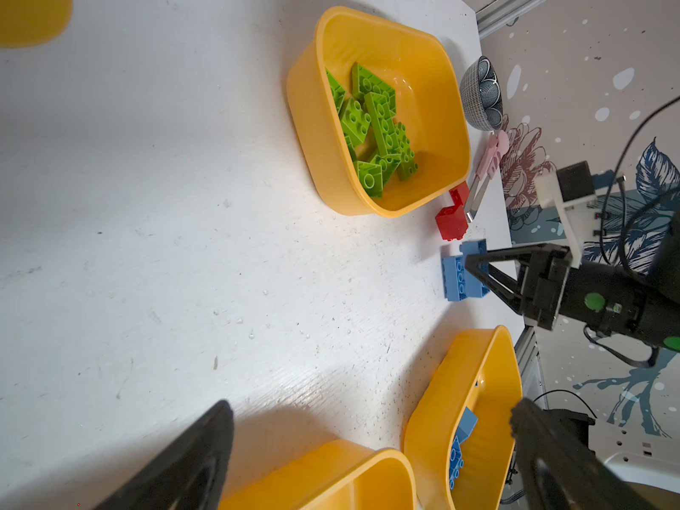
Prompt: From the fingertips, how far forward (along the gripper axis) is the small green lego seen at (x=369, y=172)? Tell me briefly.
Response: Something like 22.8cm.

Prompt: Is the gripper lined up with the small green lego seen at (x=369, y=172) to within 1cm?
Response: No

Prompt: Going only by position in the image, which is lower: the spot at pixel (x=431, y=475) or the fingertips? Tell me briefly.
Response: In the image, the spot at pixel (x=431, y=475) appears lower than the fingertips.

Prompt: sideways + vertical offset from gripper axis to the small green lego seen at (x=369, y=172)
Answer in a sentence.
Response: The gripper should go 0.1cm right and 2.3cm up.

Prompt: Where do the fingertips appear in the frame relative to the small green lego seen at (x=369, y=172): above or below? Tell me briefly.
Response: The fingertips appear below the small green lego seen at (x=369, y=172) in the frame.

